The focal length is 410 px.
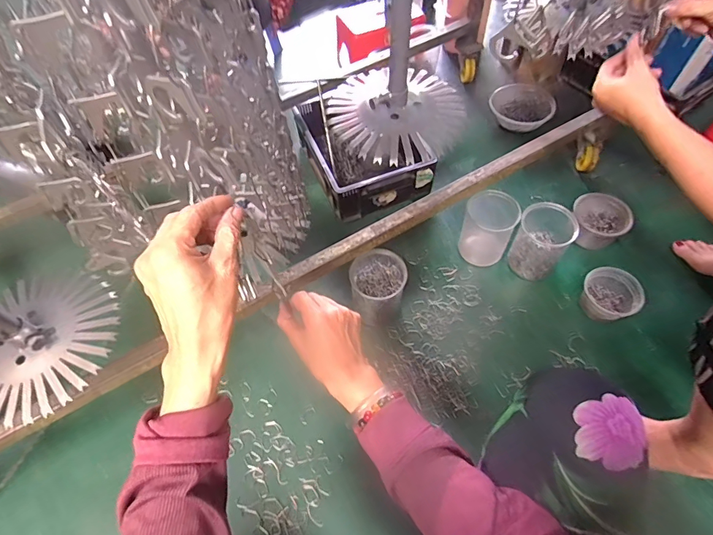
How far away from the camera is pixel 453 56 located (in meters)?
1.235

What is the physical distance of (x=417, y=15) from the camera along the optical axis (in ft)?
4.012

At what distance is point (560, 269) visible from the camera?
0.910 m

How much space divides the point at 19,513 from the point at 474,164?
117.7cm

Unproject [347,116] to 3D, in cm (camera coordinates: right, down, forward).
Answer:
(-1.3, -21.2, 58.1)

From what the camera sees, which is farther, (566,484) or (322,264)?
(322,264)

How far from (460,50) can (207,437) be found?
1.247 m

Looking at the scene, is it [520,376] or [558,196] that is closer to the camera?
[520,376]

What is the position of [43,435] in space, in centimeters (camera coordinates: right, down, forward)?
(-57.0, 30.5, 75.0)

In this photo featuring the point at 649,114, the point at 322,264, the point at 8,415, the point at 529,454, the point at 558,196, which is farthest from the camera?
the point at 558,196

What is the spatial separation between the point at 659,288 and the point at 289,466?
82.3 cm

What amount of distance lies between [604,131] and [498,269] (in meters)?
0.415

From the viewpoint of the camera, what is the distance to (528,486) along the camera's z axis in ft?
1.186

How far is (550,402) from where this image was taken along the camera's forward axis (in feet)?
1.180

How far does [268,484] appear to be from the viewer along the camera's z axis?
0.690 m

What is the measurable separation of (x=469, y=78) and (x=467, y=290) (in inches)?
28.47

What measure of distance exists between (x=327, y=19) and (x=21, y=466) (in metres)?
1.400

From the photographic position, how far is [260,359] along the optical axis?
2.614ft

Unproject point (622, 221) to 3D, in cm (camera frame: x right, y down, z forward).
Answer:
(56.8, -9.7, 88.4)

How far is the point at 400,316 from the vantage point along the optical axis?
2.779 ft

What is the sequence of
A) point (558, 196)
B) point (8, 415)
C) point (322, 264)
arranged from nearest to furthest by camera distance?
point (8, 415)
point (322, 264)
point (558, 196)

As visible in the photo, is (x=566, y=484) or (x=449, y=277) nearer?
(x=566, y=484)

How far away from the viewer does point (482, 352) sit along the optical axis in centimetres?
79.8
